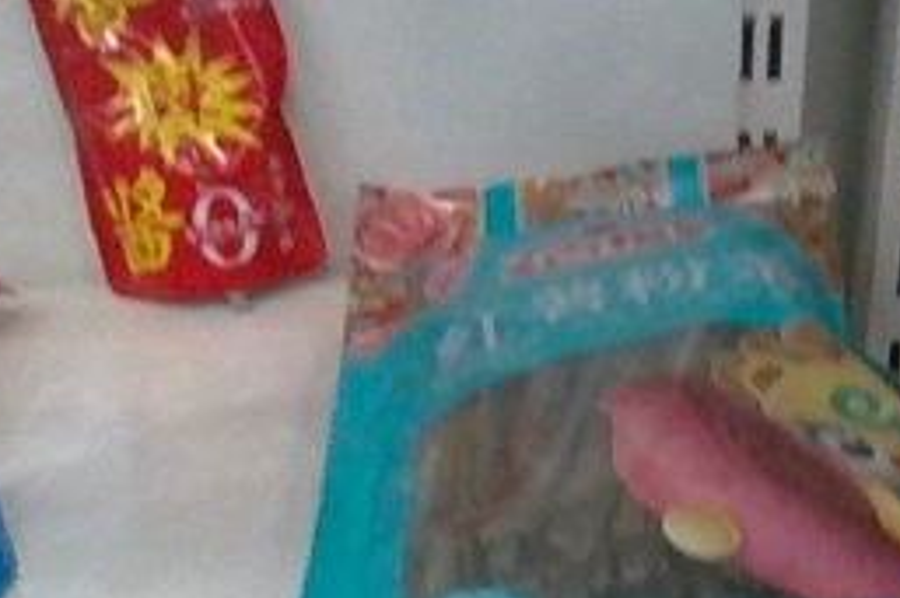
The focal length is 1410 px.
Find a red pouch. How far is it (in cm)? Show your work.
Pixel: (152, 5)
Endpoints: (66, 98), (281, 36)
Apparent size = sqrt((281 - 66)^2 + (98 - 36)^2) = 224 px
Physical size ≈ 9.0 cm
Distance from the camera = focal length * physical size / apparent size = 1410 * 9.0 / 224 = 56.7 cm
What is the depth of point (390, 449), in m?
0.43
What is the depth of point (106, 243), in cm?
58.5
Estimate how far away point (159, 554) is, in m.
0.42
